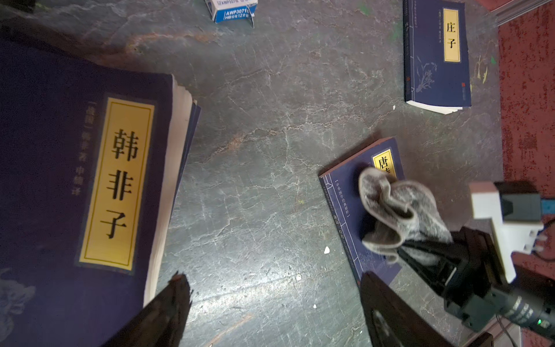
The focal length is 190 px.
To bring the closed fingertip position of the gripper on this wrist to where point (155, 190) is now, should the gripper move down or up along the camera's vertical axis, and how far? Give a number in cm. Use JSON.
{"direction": "up", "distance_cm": 4.0}

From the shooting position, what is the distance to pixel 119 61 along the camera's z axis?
0.161m

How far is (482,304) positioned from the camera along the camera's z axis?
0.200m

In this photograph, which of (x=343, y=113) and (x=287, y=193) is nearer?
(x=287, y=193)

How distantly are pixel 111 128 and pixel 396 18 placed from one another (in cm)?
43.0

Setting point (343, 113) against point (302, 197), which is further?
point (343, 113)

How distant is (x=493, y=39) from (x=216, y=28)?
732 mm

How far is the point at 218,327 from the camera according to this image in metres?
0.189

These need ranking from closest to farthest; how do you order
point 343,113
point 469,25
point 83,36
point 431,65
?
1. point 83,36
2. point 343,113
3. point 431,65
4. point 469,25

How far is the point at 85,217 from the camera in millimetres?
113

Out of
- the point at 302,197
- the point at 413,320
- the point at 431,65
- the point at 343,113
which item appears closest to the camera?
the point at 413,320

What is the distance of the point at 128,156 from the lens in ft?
0.385

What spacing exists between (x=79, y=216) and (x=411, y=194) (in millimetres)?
304

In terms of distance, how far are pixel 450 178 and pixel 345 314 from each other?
335mm

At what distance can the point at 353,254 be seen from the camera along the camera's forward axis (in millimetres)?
255

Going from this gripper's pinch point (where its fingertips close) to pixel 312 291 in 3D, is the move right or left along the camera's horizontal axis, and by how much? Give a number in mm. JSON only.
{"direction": "right", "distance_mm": 45}

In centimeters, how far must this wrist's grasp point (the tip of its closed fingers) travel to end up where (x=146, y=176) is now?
9.5

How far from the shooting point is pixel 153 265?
0.404 ft

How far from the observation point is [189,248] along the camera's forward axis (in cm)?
18.0

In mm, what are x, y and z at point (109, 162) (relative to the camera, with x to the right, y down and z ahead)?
(-98, -5, 116)

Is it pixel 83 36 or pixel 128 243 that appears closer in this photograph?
pixel 128 243

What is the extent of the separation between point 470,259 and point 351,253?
122mm

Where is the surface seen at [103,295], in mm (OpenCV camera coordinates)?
(-102, 68, 115)

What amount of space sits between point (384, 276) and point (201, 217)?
269 millimetres

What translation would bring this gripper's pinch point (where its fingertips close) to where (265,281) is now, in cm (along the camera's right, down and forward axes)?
(-1.1, 6.1, 11.6)

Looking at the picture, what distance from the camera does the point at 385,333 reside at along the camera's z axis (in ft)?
0.259

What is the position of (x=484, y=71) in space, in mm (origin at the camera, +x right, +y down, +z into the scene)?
(519, -234, 481)
